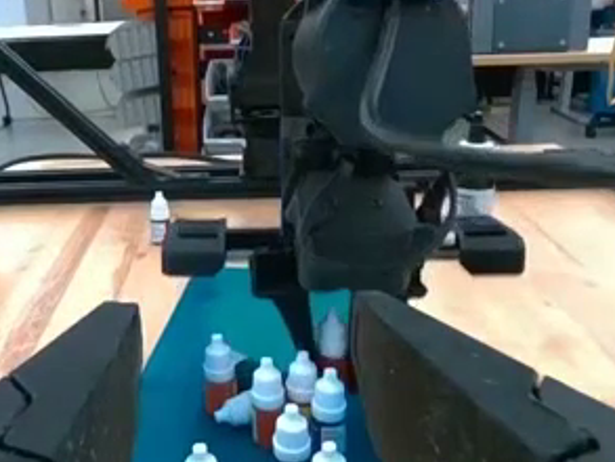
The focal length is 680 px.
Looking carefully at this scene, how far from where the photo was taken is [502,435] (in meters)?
0.071

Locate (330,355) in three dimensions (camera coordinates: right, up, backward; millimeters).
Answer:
(10, -68, -383)

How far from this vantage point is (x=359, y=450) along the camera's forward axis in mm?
380

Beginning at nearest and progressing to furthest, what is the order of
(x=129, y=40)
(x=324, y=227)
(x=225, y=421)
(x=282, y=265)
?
(x=324, y=227)
(x=282, y=265)
(x=225, y=421)
(x=129, y=40)

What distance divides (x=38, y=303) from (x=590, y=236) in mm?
509

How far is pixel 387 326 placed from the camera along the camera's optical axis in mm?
96

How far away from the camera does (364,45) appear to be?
24.9 cm

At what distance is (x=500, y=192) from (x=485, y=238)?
0.485 meters

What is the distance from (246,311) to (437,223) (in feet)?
0.497

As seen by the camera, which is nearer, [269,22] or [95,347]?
[95,347]

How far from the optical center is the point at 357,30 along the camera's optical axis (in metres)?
0.248

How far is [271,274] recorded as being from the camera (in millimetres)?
347

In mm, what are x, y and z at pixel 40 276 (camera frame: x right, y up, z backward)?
(-242, -42, -589)

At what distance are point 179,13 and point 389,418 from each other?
2771 mm

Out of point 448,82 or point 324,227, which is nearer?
point 448,82

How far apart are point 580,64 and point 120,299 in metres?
2.365

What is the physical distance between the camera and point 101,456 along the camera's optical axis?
72 millimetres

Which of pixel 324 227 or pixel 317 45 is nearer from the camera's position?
pixel 317 45

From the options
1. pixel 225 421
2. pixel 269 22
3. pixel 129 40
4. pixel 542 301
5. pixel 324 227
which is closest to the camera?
pixel 324 227

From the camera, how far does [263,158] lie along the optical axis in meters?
0.771

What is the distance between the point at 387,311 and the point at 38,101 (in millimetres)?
759

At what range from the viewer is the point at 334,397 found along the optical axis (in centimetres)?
36.7

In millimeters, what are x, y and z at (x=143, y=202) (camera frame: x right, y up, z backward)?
(-195, 33, -788)
